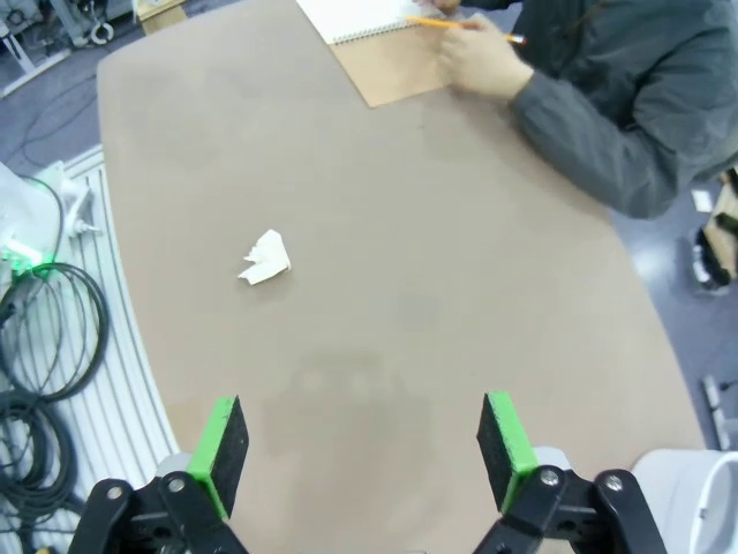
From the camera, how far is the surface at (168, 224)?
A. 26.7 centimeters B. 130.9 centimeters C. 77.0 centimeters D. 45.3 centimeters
D.
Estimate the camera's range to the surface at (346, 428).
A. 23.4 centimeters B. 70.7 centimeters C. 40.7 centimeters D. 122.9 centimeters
C.
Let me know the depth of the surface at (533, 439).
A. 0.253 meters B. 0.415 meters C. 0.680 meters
B.
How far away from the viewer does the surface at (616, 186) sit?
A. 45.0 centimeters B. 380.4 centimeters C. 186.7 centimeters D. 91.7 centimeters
A.
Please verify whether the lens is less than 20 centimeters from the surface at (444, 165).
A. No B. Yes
A.
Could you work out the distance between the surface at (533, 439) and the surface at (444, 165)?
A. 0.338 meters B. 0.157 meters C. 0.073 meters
A.
